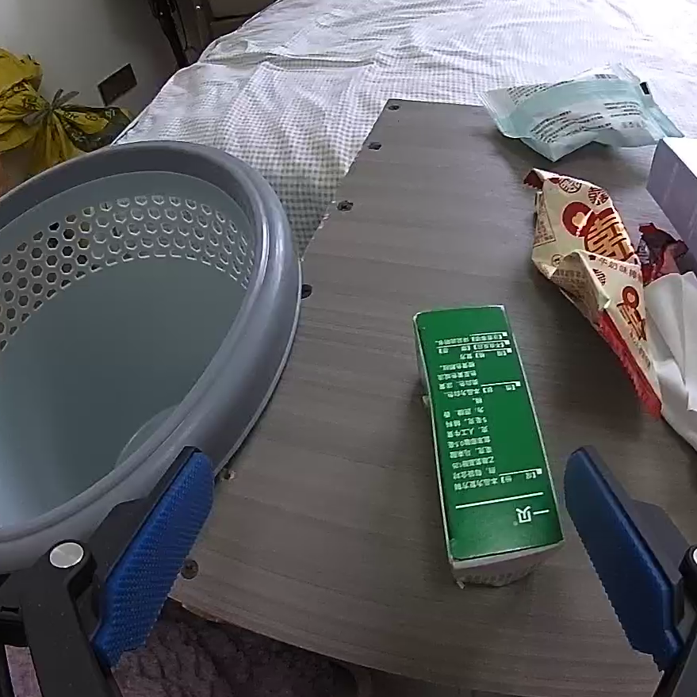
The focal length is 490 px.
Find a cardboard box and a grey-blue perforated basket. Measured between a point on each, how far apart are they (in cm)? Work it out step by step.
Cardboard box: pixel (503, 526), depth ≈ 10.9 cm
Grey-blue perforated basket: pixel (110, 318), depth ≈ 34.4 cm
Difference across the image ≈ 25.6 cm
Depth difference = 34.4 - 10.9 = 23.5 cm
Straight-line distance = sqrt(difference across the image^2 + depth difference^2) = sqrt(25.6^2 + 23.5^2) = 34.8 cm
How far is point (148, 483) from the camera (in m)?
0.138
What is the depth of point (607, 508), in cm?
8.9
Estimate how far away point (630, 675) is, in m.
0.113
